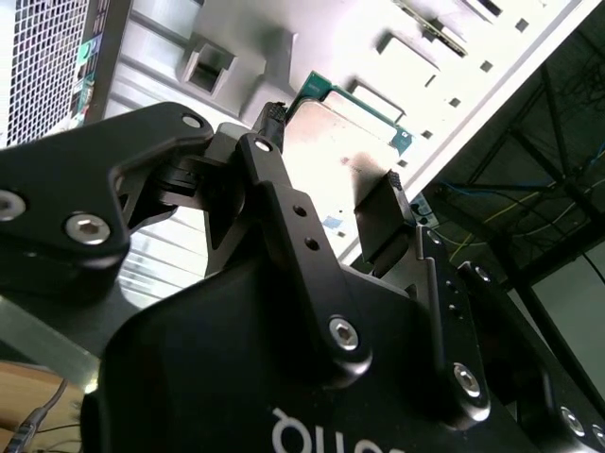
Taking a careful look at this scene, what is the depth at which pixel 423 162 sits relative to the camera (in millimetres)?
409

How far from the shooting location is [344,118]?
139 mm

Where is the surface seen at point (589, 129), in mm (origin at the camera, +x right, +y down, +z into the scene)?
(993, -329, 1271)

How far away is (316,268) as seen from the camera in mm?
78

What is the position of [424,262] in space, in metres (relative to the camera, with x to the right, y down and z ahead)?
(0.036, 0.011, 0.109)

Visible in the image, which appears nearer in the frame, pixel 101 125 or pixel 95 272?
pixel 95 272

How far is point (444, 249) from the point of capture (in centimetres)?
12.1

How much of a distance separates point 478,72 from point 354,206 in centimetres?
27.0

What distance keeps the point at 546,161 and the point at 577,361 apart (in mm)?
612

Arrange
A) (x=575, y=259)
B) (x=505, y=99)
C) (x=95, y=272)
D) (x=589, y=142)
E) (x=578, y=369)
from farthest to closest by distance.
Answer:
(x=589, y=142)
(x=575, y=259)
(x=578, y=369)
(x=505, y=99)
(x=95, y=272)

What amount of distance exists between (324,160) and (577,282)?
1364 millimetres

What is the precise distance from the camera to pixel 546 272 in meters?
1.256

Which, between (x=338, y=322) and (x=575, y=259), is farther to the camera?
(x=575, y=259)

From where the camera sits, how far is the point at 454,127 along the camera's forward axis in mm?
381

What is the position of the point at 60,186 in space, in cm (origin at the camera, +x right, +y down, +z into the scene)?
(-4.3, -0.7, 6.7)

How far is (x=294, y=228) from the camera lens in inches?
3.31

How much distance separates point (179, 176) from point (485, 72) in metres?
0.342

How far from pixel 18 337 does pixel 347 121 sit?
0.379ft

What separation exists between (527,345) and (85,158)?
12.2 cm

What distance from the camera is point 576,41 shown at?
1.091 meters

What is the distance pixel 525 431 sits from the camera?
0.091 metres

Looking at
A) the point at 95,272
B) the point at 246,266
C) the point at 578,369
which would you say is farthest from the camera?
the point at 578,369
